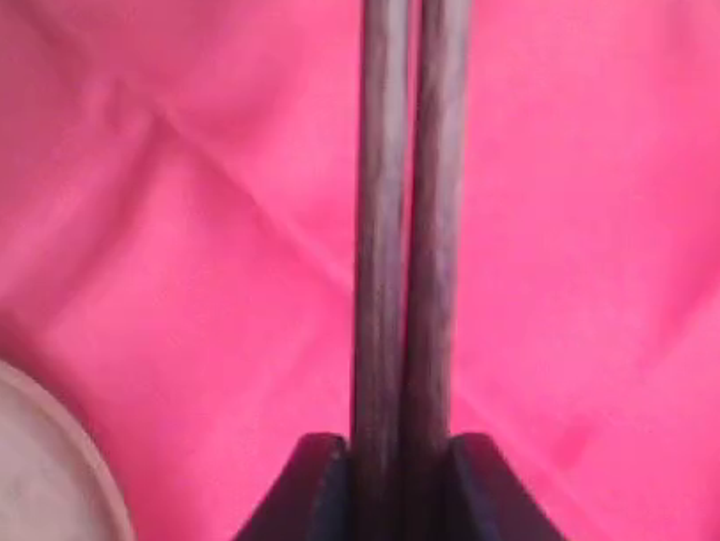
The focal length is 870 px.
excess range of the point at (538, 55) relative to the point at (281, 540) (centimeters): 17
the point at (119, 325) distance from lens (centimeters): 27
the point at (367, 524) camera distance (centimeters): 10
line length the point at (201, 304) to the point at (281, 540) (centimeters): 18
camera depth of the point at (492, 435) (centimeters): 25
